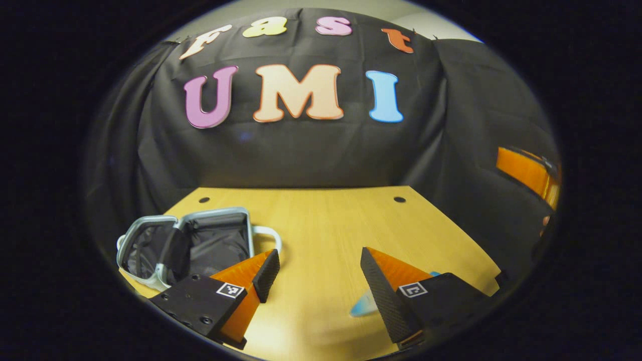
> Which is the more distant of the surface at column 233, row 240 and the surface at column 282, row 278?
surface at column 233, row 240
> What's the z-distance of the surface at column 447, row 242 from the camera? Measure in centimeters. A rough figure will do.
33
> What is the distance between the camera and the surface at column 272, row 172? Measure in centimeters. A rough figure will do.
67
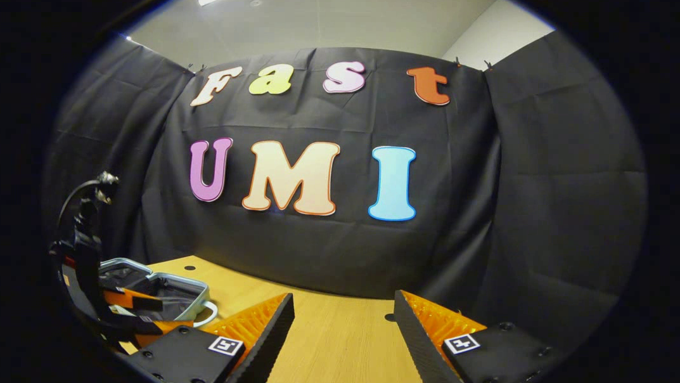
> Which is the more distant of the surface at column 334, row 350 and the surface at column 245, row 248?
surface at column 245, row 248
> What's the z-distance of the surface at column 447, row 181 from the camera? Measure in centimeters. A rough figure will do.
70
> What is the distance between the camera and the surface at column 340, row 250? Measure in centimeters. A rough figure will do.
70
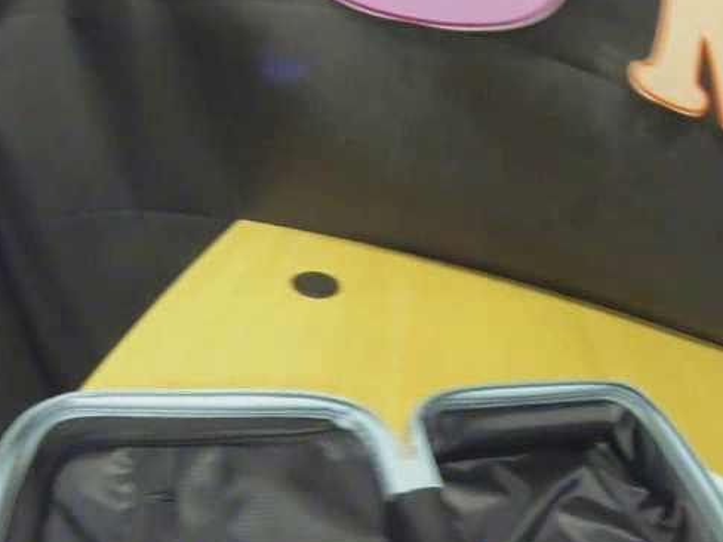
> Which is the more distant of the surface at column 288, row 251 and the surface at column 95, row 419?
surface at column 288, row 251
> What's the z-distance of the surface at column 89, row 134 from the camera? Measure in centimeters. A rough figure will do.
54
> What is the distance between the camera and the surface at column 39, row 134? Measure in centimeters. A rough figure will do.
51
